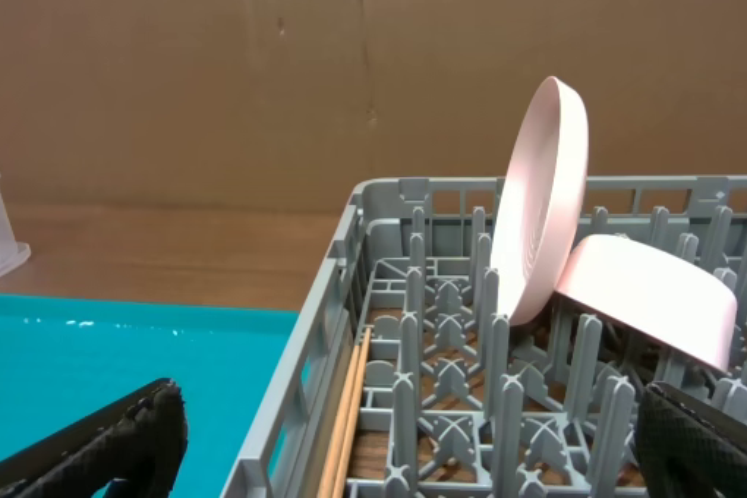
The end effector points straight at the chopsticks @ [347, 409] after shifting 0.040 m to the left and 0.156 m down.
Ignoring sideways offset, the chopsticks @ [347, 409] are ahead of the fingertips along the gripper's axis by 0.154 m.
